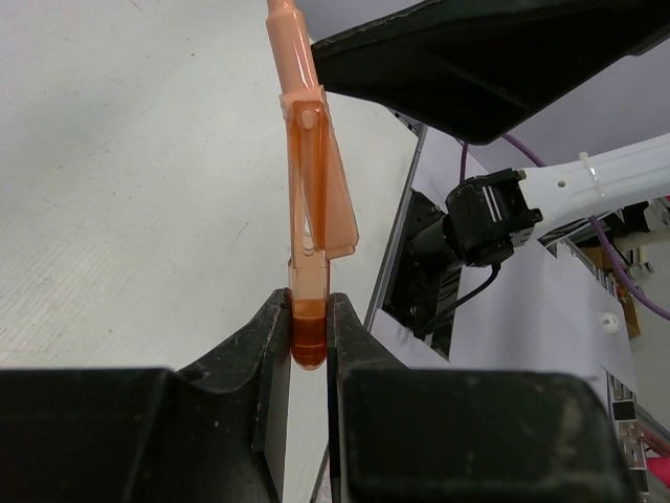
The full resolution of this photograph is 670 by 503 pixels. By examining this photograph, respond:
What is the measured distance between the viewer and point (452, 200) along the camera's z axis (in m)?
0.434

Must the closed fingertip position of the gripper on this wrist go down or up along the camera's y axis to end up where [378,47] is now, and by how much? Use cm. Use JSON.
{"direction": "up", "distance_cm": 7.6}

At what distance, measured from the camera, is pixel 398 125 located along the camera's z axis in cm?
62.3

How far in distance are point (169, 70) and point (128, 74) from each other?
1.72 inches

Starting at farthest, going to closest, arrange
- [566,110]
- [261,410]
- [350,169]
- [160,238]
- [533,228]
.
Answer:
[566,110], [350,169], [533,228], [160,238], [261,410]

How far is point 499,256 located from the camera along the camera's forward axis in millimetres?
416

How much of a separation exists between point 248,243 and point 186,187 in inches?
2.95

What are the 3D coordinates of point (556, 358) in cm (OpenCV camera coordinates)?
(35.6, 16.0, 63.2)

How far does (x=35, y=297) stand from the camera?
27.0 centimetres

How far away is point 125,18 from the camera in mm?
403

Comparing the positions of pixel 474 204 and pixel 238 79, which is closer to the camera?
pixel 474 204

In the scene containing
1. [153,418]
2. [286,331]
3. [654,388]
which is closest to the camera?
[153,418]

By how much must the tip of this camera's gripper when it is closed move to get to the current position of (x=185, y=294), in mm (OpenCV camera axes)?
(-108, 15, 180)

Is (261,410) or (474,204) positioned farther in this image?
(474,204)

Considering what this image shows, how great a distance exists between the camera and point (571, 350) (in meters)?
0.668

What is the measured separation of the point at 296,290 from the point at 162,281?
9.13 inches

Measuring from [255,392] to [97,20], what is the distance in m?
0.447

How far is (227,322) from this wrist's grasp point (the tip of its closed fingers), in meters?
0.211

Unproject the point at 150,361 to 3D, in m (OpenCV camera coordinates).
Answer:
(-0.128, 0.076, 0.296)

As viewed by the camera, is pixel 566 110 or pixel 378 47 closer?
pixel 378 47

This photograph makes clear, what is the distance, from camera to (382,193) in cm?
53.3

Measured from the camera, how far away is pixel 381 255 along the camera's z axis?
19.07 inches

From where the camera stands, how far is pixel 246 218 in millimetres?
394

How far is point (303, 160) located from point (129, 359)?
242mm

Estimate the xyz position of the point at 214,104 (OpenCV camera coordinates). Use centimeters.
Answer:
(-11.8, -15.8, 42.7)

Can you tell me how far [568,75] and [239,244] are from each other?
0.300 meters

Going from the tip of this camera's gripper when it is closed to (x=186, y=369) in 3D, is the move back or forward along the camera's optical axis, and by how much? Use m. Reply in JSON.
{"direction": "back", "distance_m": 0.069}
